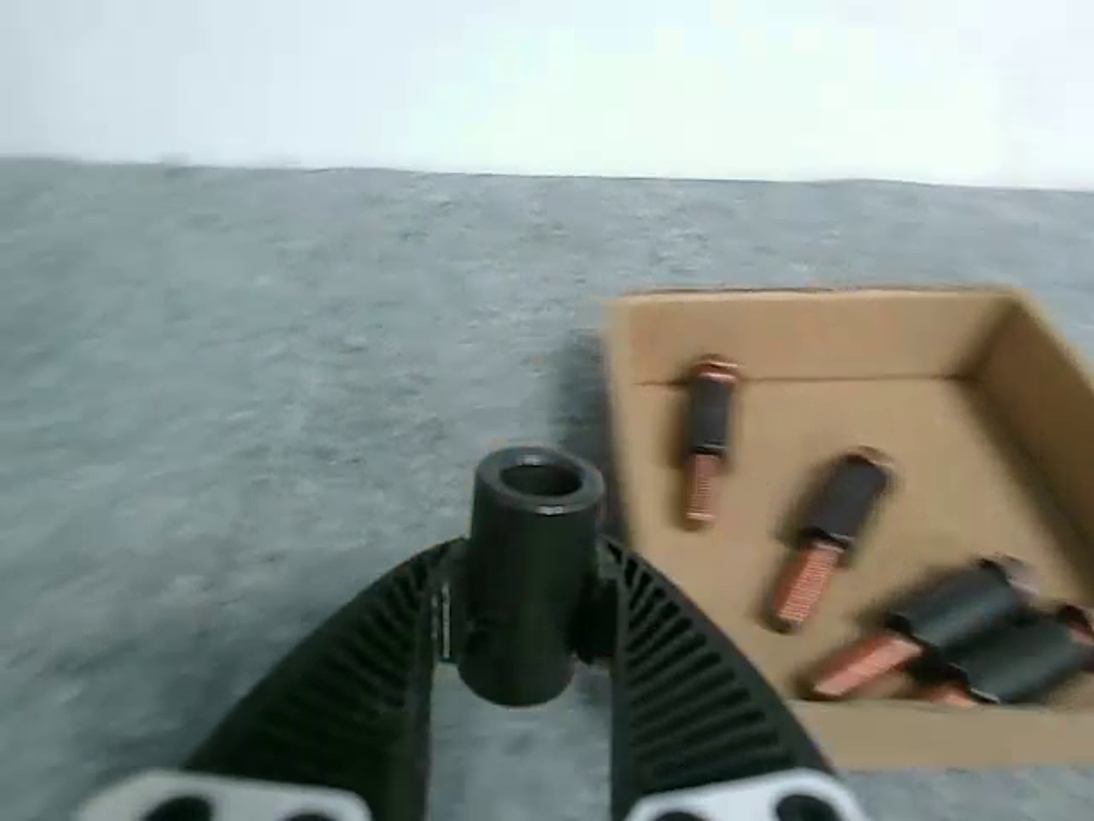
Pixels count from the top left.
So how far away from us is the sleeve seen at (x=534, y=555) in this picture? A rough figure will do.
=> approx. 0.11 m
I'd like to know the width of the sleeve seen at (x=534, y=555). A rough figure will do.
=> approx. 0.02 m
Estimate the actual length of the sleeve seen at (x=534, y=555). A rough figure will do.
=> approx. 0.04 m
